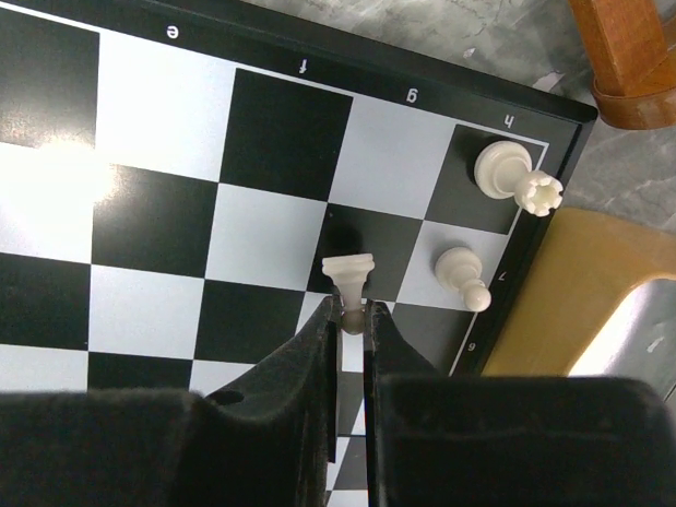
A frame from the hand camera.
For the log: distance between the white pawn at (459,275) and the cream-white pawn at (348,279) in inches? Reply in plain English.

The distance is about 1.4 inches.

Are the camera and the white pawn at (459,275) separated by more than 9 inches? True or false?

False

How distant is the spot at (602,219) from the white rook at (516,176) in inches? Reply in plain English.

Roughly 2.3 inches.

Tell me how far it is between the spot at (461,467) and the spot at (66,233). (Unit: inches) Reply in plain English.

Estimated: 5.4 inches.

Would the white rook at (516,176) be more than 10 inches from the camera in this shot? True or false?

False

